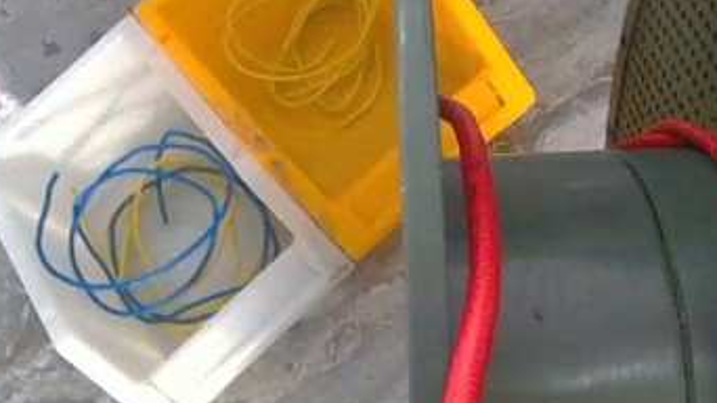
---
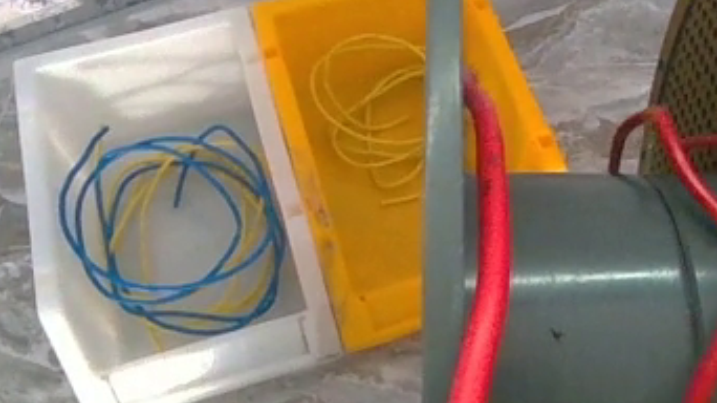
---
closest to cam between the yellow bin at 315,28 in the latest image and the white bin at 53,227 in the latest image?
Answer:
That would be the white bin.
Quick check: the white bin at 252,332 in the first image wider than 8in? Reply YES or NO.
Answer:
NO.
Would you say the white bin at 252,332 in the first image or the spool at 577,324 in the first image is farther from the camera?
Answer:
The more distant is the white bin.
